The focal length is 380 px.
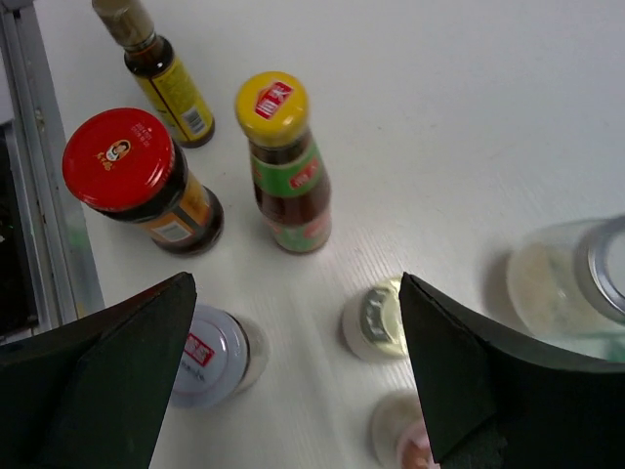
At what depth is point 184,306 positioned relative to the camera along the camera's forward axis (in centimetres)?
13.9

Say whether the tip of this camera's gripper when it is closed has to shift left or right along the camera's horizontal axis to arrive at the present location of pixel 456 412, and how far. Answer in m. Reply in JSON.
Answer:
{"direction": "right", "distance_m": 0.041}

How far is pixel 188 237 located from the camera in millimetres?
305

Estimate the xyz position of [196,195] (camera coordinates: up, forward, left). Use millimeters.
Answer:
(33, 283, 86)

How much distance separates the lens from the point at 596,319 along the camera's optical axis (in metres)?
0.235

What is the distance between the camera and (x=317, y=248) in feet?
1.109

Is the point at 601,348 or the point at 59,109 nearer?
the point at 601,348

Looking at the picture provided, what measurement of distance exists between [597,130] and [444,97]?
146 millimetres

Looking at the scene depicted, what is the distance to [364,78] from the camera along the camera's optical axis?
15.15 inches

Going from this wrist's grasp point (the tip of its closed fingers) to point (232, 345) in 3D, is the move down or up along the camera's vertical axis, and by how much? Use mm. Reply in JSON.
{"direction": "down", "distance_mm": 47}

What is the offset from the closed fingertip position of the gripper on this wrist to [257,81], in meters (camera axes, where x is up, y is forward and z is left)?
(0.088, 0.021, 0.019)

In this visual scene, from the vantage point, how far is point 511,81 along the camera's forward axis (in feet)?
1.237

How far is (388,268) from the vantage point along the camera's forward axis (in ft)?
1.093

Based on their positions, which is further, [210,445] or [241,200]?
[241,200]

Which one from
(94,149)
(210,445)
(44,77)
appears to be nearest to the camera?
(94,149)

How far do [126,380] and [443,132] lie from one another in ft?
1.143

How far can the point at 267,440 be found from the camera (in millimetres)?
301

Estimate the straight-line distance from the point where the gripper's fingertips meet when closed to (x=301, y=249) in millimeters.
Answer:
172

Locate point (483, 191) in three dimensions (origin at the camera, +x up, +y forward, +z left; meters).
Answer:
(0.045, 0.348, -0.156)

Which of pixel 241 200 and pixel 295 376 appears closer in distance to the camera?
pixel 295 376

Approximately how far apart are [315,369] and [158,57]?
26.6 cm

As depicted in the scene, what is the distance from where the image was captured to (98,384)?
8.4cm

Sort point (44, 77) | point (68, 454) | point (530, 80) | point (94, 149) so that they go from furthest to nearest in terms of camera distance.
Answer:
point (44, 77) → point (530, 80) → point (94, 149) → point (68, 454)

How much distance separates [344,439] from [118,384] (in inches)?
9.80

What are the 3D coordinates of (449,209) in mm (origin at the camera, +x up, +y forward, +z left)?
(28, 345, -124)

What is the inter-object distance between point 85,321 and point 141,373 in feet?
0.069

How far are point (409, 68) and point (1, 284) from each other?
17.12 inches
